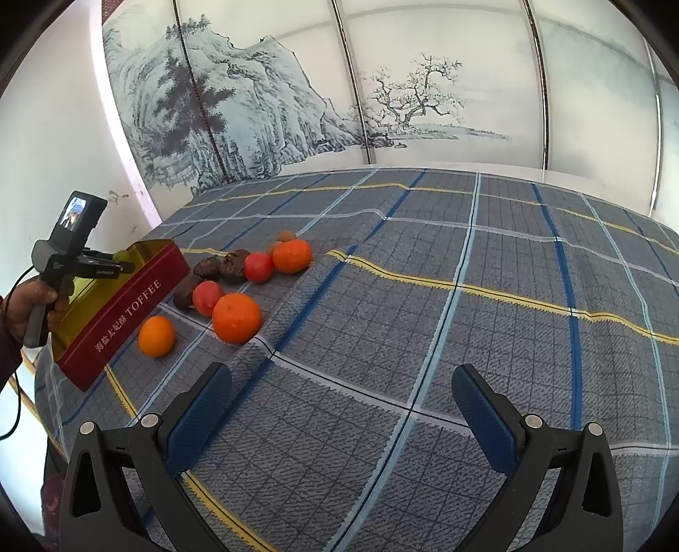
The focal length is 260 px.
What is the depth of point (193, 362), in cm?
18.8
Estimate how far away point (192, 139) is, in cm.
70.3
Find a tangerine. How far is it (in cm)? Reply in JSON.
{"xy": [237, 315], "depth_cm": 18.0}
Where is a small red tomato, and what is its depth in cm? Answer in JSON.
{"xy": [258, 267], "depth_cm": 24.1}
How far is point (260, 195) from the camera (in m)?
0.520
